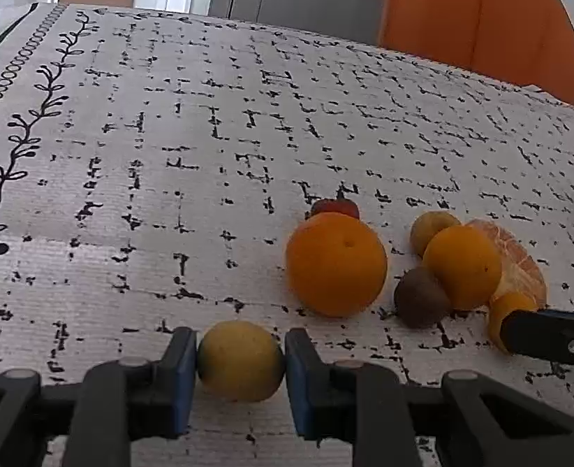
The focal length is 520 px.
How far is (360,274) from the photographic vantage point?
0.653ft

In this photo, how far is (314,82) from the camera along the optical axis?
0.410 m

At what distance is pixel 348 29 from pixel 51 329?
1.748 meters

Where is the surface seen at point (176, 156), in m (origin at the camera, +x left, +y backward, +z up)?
(0.058, -0.269, 0.041)

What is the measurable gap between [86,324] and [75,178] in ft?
0.289

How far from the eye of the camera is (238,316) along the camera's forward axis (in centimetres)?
20.2

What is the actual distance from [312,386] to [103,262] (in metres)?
0.125

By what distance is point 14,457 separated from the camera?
0.068m

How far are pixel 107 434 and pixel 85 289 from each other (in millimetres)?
126

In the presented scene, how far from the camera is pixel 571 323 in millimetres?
176

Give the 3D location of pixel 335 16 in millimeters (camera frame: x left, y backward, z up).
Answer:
(-177, -1685, 746)

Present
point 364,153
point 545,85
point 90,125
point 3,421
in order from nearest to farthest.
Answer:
point 3,421 → point 90,125 → point 364,153 → point 545,85

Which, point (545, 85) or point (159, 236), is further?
point (545, 85)

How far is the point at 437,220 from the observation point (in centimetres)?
25.6

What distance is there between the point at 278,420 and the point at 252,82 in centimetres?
27.5

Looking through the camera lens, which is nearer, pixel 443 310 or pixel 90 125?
pixel 443 310

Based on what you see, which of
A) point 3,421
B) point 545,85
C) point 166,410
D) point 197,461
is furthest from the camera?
point 545,85

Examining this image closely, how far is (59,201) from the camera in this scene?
219 mm

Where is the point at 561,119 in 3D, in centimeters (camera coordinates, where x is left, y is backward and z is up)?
(-32.1, -53.3, 12.9)

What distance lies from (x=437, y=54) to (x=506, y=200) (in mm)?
524

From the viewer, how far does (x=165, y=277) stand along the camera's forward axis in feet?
0.674

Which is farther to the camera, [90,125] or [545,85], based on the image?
[545,85]

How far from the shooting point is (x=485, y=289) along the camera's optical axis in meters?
0.225
